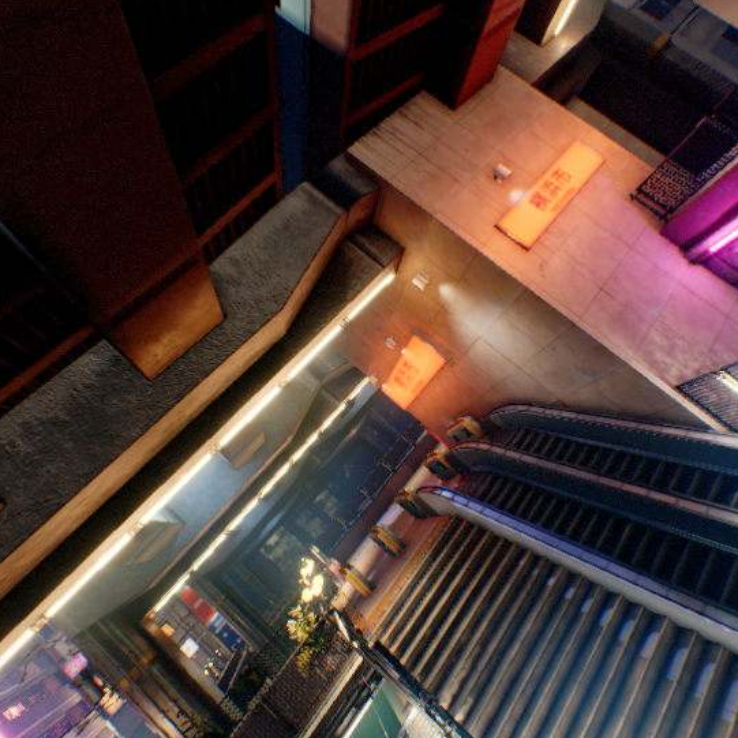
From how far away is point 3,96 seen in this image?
12.5 ft

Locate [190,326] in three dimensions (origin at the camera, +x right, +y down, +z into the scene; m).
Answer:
(-3.75, -0.90, 9.07)

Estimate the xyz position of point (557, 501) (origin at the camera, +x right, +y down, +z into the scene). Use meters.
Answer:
(5.24, 3.68, 12.31)

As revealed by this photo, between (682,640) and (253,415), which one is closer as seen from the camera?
(682,640)

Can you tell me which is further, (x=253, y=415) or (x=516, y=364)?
(x=516, y=364)

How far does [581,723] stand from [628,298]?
9.36 meters

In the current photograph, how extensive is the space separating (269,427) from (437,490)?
12.1 m

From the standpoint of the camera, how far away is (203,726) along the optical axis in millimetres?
11728

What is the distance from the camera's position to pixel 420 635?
1095 centimetres

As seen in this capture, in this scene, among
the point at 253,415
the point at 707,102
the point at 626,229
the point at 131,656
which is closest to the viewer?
the point at 253,415

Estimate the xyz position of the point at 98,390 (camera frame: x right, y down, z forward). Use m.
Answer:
(-5.58, 0.44, 8.91)

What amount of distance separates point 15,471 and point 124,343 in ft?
11.2

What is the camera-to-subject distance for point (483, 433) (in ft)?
58.1

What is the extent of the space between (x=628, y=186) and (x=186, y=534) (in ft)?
73.5

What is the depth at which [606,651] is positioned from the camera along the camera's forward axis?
879 cm

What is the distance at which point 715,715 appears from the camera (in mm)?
7355

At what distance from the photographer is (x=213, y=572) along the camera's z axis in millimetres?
40885

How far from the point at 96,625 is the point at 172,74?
22.5 metres

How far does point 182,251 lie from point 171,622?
53.9m

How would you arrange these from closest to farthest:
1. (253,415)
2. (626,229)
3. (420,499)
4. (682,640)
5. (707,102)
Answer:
(682,640) < (253,415) < (626,229) < (420,499) < (707,102)

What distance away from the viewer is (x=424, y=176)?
11.8 meters

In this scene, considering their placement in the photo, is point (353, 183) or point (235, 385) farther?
point (353, 183)

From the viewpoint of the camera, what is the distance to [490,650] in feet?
32.1
